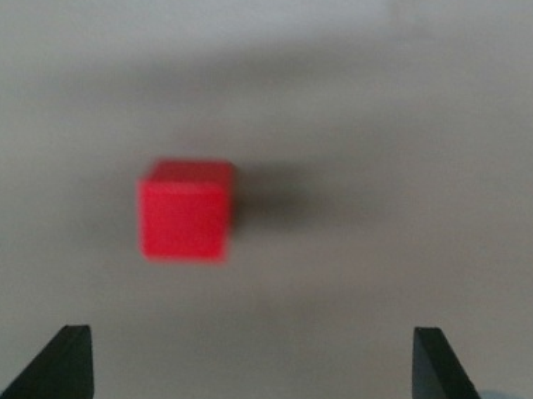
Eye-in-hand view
**Question:** Before grasping the red cube, does the gripper need to go left?
**Answer:** yes

**Question:** Camera-to-red cube range?
**Answer:** ~30.9 cm

